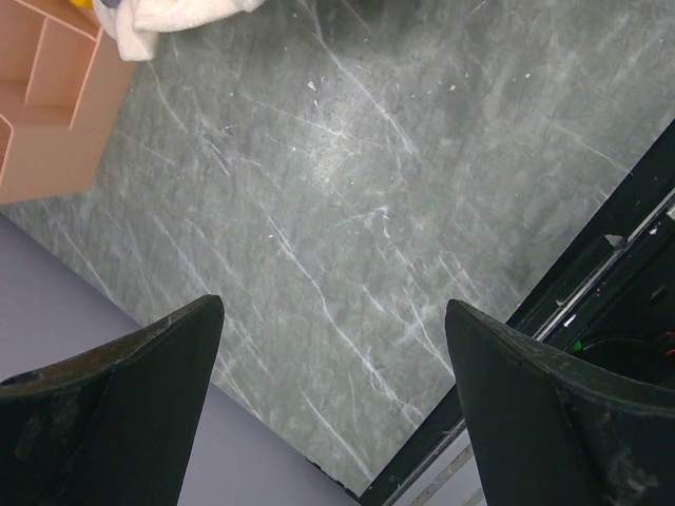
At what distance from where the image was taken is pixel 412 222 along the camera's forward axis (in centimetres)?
30.2

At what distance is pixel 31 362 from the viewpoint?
15.94 inches

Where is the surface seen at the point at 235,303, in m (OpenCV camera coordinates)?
(-0.095, 0.045, 0.391)

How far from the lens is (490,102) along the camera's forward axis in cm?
26.0

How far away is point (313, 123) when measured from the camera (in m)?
0.311

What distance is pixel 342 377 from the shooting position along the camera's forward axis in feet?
1.203

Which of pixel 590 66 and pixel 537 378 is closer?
pixel 537 378

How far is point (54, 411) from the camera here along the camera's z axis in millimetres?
68

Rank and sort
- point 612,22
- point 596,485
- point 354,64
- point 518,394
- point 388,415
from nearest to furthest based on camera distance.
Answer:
point 596,485
point 518,394
point 612,22
point 354,64
point 388,415

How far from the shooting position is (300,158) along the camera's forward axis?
32.3cm

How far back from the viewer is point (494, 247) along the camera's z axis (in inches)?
11.19

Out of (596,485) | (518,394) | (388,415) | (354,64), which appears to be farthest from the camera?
(388,415)

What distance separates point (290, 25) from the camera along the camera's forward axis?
297 millimetres

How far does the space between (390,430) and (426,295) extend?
134 mm

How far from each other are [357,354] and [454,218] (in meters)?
0.143

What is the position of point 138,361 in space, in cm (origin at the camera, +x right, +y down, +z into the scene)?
(-4.6, 2.4, 9.5)

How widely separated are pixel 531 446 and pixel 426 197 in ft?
0.724

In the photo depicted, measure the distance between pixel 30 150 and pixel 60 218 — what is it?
0.140 meters

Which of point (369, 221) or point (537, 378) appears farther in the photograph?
point (369, 221)

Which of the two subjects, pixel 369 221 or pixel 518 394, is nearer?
pixel 518 394

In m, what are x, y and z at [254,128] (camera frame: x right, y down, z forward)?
(-0.066, -0.103, 0.332)

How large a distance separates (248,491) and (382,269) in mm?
262

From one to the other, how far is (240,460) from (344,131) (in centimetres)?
33.9
